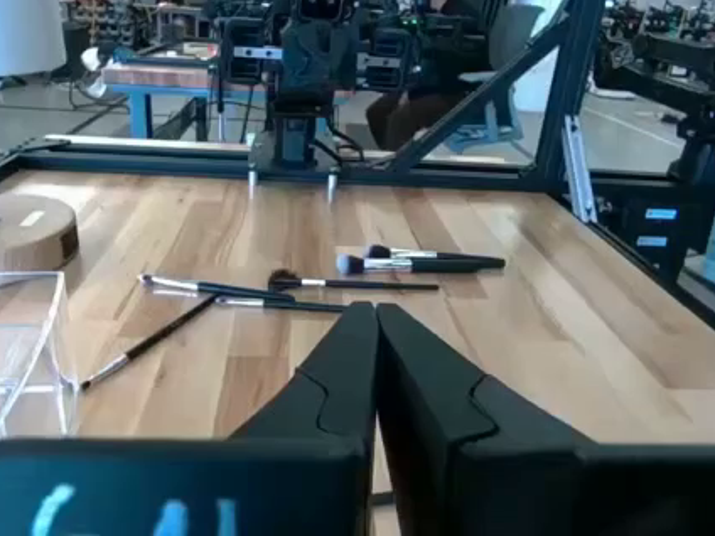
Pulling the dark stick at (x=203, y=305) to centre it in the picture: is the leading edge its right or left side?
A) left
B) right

B

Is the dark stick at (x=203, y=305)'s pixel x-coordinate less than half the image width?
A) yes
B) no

A

